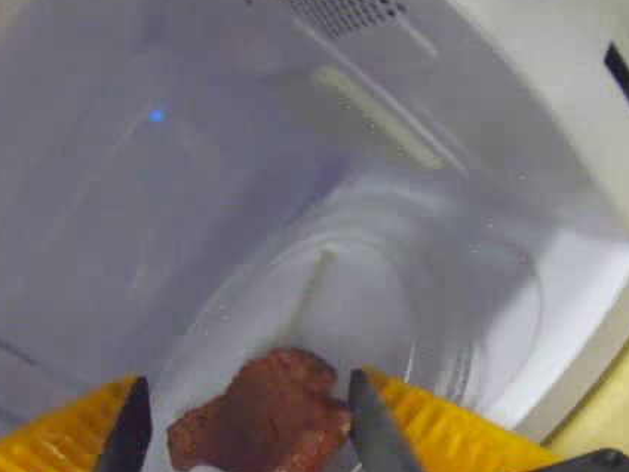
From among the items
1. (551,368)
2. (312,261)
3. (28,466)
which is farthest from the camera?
(312,261)

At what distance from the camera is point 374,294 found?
0.772 ft

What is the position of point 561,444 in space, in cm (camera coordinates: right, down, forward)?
(9.8, 9.1, 14.9)

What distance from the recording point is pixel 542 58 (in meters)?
0.095

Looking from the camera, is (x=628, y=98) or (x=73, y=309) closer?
(x=628, y=98)

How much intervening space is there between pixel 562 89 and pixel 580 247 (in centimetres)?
7.9

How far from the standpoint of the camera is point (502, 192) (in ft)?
0.572

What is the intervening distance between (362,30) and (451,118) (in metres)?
0.043

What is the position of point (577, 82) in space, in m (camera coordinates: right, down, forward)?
(0.068, -0.040, 0.100)

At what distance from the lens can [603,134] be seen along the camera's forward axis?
109 mm

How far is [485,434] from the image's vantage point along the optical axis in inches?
4.37

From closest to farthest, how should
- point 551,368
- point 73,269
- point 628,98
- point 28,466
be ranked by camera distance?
1. point 28,466
2. point 628,98
3. point 551,368
4. point 73,269

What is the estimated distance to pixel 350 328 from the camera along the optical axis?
235 mm

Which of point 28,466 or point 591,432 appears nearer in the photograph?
point 28,466

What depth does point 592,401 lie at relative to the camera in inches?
5.93

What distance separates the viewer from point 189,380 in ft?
1.052

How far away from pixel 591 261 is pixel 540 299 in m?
0.024

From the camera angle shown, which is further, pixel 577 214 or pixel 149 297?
pixel 149 297

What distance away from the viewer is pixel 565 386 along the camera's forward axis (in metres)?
0.139

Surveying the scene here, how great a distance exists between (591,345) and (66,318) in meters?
0.352

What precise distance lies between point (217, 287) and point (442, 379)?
24.4cm

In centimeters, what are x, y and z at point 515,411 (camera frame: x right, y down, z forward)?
(6.9, 6.7, 14.0)
